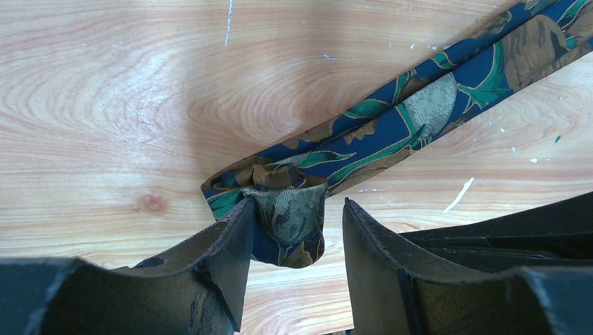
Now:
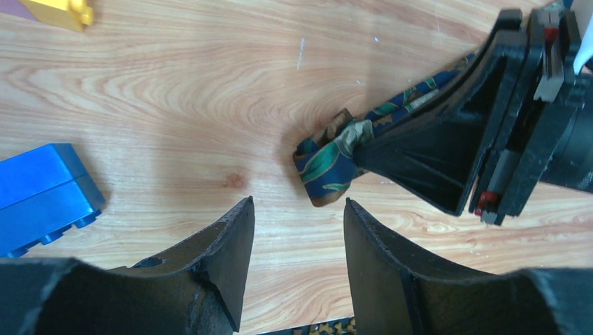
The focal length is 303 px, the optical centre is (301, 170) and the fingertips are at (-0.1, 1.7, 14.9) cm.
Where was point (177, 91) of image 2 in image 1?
[42, 95]
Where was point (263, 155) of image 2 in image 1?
[185, 170]
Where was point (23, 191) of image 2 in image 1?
out of view
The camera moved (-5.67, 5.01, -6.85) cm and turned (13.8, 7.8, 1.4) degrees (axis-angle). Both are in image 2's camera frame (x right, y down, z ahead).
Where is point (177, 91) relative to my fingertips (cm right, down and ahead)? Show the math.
Match in image 1: (42, 95)
Lens distortion: small
With the camera's turn undone = (42, 95) rotated by (-13.8, -7.8, -1.4) degrees = (-31, 172)
Disparity in x = -31 − 177 = -208 px
Pixels from centre = -31 − 301 = -332 px
Depth = (focal length × move right − pixels from centre × move ahead) / disparity = (303 × (-5.67) − (-332) × (-6.85)) / (-208) = (-1718.01 − 2274.2) / (-208) = -3992.21 / (-208) = 19.2 cm
Right of the camera = (x − centre x) × depth / focal length = (177 − 301) × 19.2 / 303 = -7.9 cm
Down from the camera = (y − centre y) × depth / focal length = (91 − 170) × 19.2 / 303 = -5.0 cm
From the fingertips = (right, down, depth) − fingertips = (-7.9, -5.0, 19.2) − (-0.1, 1.7, 14.9) = (-7.8, -6.7, 4.3) cm
Would the fingertips close on that exact spot? no
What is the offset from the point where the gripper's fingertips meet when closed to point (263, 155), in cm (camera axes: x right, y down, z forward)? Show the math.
Match in image 1: (185, 170)
Lens distortion: small
With the camera's turn undone = (185, 170) rotated by (-13.8, -7.8, -1.4) degrees = (131, 251)
Disparity in x = 131 − 263 = -132 px
Pixels from centre = 131 − 301 = -170 px
Depth = (focal length × move right − pixels from centre × move ahead) / disparity = (303 × (-5.67) − (-170) × (-6.85)) / (-132) = (-1718.01 − 1164.5) / (-132) = -2882.51 / (-132) = 21.8 cm
Right of the camera = (x − centre x) × depth / focal length = (263 − 301) × 21.8 / 303 = -2.7 cm
Down from the camera = (y − centre y) × depth / focal length = (155 − 170) × 21.8 / 303 = -1.1 cm
From the fingertips = (right, down, depth) − fingertips = (-2.7, -1.1, 21.8) − (-0.1, 1.7, 14.9) = (-2.6, -2.8, 6.9) cm
Would the fingertips close on that exact spot? no
